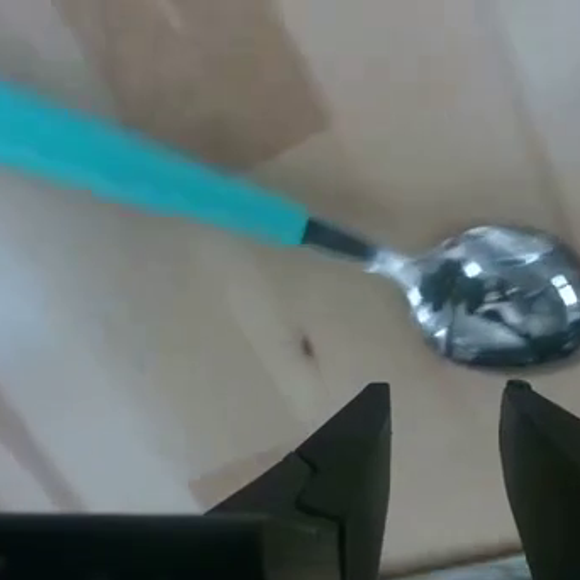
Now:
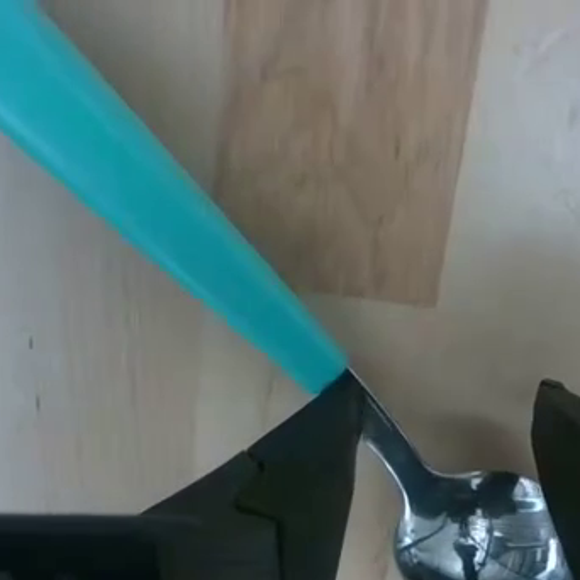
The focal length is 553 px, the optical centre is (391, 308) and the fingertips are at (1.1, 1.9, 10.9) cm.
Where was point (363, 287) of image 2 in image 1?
[274, 146]
